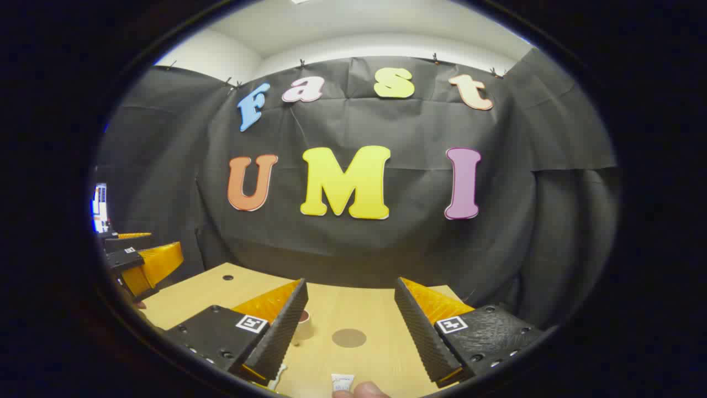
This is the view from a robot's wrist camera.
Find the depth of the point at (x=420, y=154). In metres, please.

0.622 metres

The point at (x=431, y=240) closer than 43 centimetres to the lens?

No

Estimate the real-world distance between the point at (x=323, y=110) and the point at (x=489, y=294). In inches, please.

50.4 inches

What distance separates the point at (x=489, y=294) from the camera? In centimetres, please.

56.2 centimetres

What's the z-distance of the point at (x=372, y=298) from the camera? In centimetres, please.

58.3 centimetres

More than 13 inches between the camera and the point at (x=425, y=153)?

Yes

